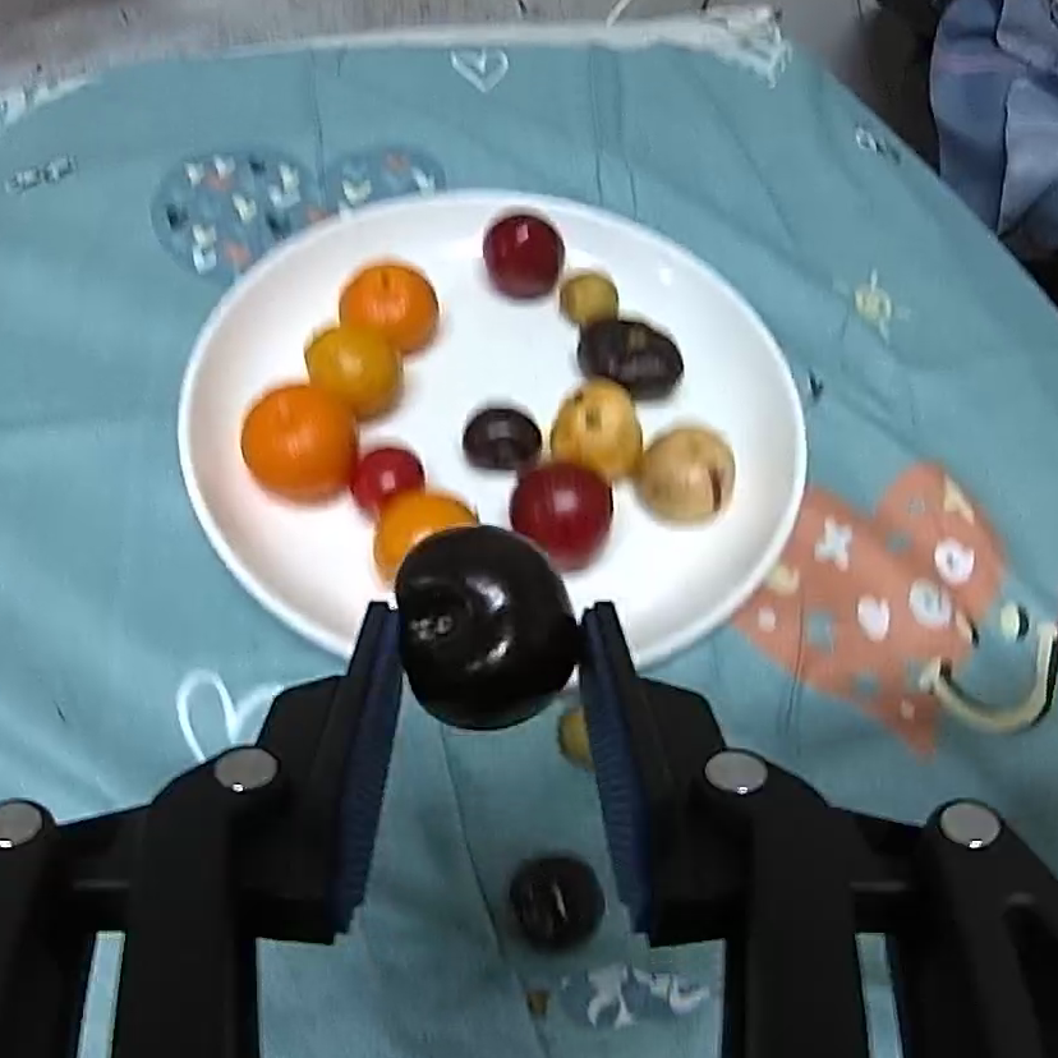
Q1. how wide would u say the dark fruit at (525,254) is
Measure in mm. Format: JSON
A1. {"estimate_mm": 37}

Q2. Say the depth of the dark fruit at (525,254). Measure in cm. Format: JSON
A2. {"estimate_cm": 36.5}

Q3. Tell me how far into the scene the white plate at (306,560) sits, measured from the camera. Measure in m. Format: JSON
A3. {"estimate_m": 0.284}

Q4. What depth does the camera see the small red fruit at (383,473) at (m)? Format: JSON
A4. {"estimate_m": 0.288}

